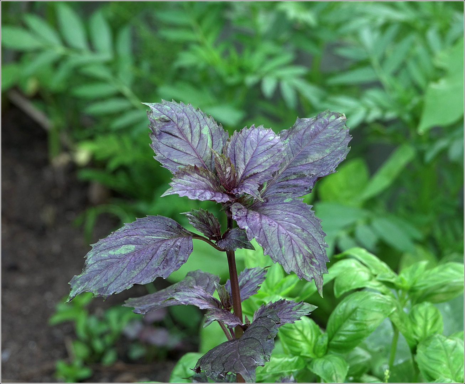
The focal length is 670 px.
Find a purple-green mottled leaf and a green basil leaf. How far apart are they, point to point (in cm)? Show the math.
Purple-green mottled leaf: at (134, 256), depth ≈ 34.9 cm
Green basil leaf: at (356, 319), depth ≈ 42.5 cm
Difference across the image ≈ 13.9 cm
Depth difference = 42.5 − 34.9 = 7.6 cm
Distance = √(difference across the image² + depth difference²) = √(13.9² + 7.6²) = 15.8 cm
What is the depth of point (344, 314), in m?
0.436
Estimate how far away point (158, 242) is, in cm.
35.6
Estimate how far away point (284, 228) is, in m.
0.342
